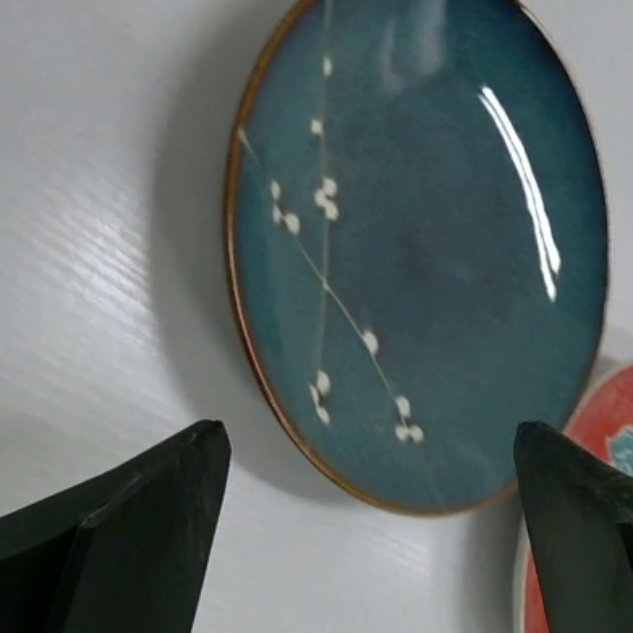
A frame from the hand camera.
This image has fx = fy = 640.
The dark teal plate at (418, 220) has a depth from the camera of 26.1cm.
With respect to the fingers, the dark teal plate is located on the right.
